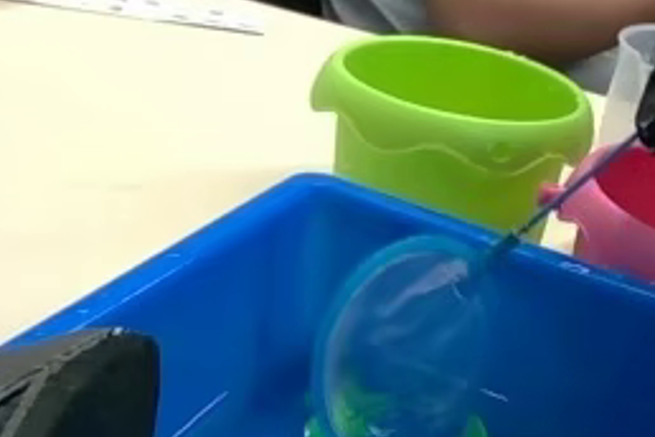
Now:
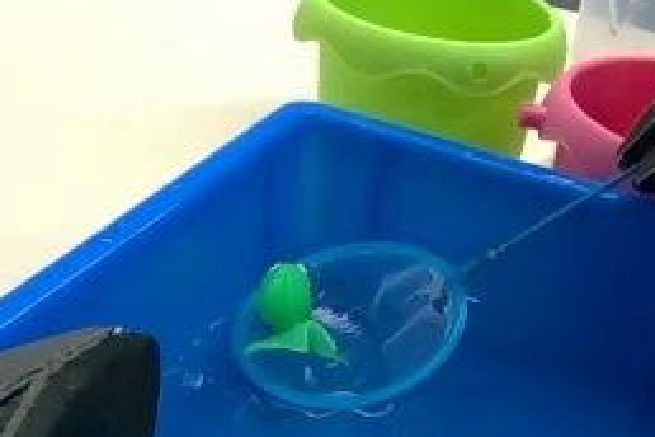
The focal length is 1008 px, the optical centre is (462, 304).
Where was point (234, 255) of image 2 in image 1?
[227, 332]
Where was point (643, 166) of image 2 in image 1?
moved
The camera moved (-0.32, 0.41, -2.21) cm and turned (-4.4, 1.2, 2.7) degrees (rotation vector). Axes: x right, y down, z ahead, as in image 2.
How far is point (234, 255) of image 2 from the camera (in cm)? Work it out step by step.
Match in image 1: (227, 332)
Lens distortion: small
Without the rotation = (227, 332) rotated by (4.4, -1.2, -2.7) degrees = (204, 266)
Disparity in x = 204 - 234 = -30 px
Pixels from centre = 204 - 462 = -258 px
Depth = (focal length × move right - pixels from centre × move ahead) / disparity = (1008 × (-0.32) - (-258) × (-2.21)) / (-30) = (-322.56 - 570.18) / (-30) = -892.74 / (-30) = 29.8 cm
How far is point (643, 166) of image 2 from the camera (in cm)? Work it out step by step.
Match in image 1: it moved, so can't triangulate
Depth ≈ 28.3 cm
